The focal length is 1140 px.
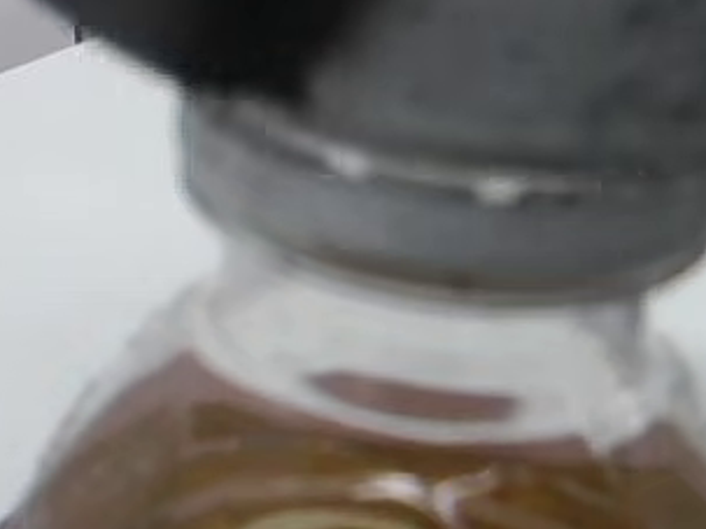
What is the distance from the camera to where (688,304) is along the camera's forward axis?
439 mm

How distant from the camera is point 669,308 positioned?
17.15 inches

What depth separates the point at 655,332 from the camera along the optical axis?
415 mm

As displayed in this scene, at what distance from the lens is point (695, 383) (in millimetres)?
383

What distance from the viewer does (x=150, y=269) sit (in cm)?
43.8

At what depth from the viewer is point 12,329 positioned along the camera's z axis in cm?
39.2

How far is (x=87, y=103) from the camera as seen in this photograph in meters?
0.589
